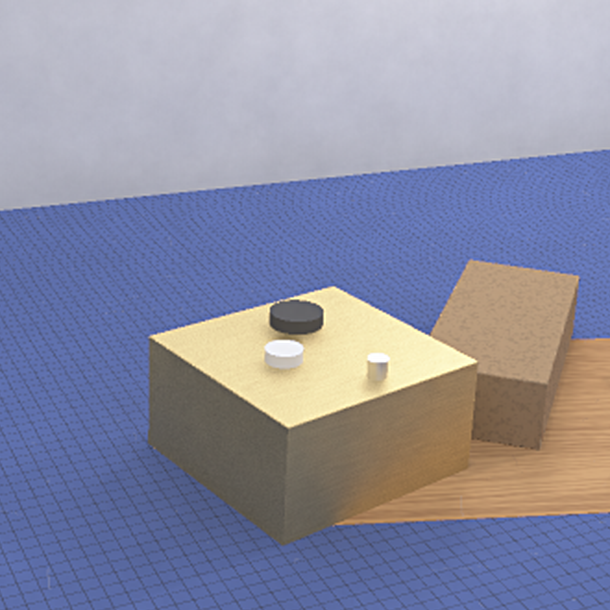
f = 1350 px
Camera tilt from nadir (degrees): 66°
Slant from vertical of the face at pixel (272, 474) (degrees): 0°
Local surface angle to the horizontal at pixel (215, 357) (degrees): 0°
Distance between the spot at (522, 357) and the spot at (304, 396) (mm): 187 millimeters
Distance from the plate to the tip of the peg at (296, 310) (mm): 9 millimeters
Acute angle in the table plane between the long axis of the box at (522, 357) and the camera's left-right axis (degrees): 73°
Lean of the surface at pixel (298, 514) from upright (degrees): 0°
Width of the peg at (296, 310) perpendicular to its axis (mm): 34 millimeters
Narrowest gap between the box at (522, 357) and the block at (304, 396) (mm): 4 millimeters
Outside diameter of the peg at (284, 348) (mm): 23 millimeters
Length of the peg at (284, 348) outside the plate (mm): 8 millimeters
